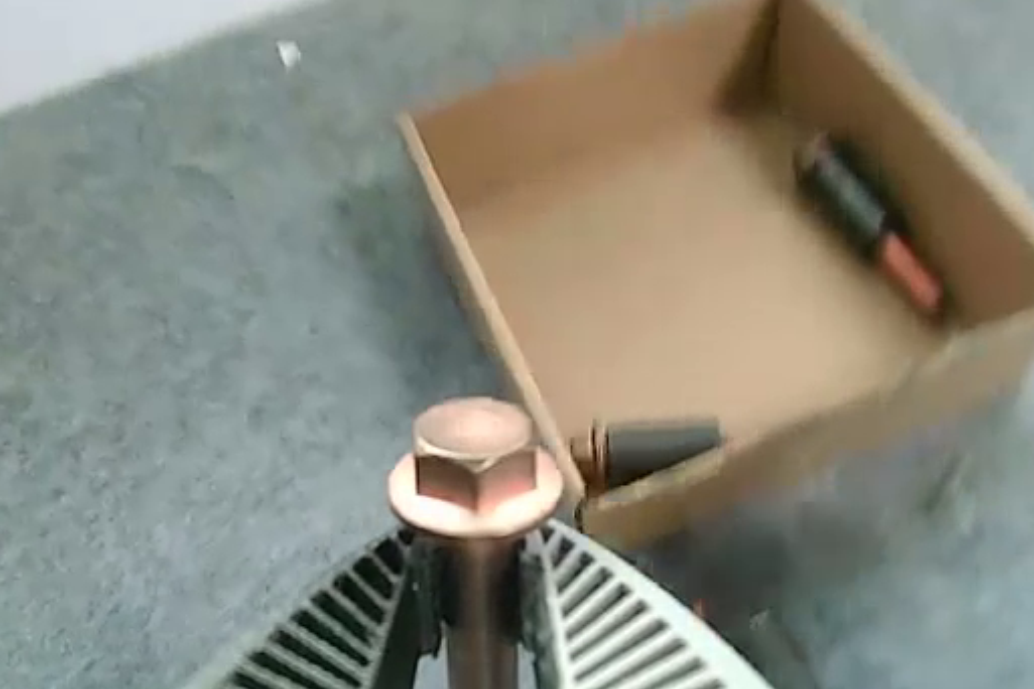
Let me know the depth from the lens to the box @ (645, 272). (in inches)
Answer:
About 12.7 in.
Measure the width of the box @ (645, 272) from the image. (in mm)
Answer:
About 154 mm.
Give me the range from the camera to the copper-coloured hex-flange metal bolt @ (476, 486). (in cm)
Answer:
About 10.7 cm.
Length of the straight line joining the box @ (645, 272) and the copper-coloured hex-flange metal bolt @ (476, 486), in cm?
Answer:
About 23.1 cm.
